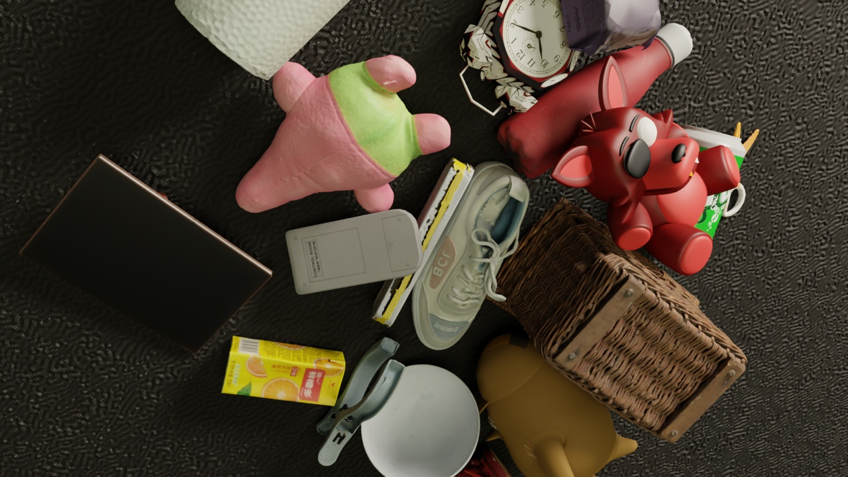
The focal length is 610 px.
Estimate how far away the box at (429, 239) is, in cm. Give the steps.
Edges: (464, 163), (379, 322)
Actual size across the view ≈ 20.8 cm
Apparent size = √((464 - 379)² + (322 - 163)²) = 180 px
Distance from the camera = focal length · actual size / apparent size = 610 · 20.8 / 180 = 70.5 cm
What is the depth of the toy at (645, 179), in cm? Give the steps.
Edges: (570, 144), (710, 255)
Actual size across the view ≈ 18.6 cm
Apparent size = √((710 - 570)² + (255 - 144)²) = 179 px
Distance from the camera = focal length · actual size / apparent size = 610 · 18.6 / 179 = 63.4 cm
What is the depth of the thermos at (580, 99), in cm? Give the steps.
Edges: (513, 154), (688, 30)
Actual size across the view ≈ 24.1 cm
Apparent size = √((688 - 513)² + (154 - 30)²) = 214 px
Distance from the camera = focal length · actual size / apparent size = 610 · 24.1 / 214 = 68.7 cm
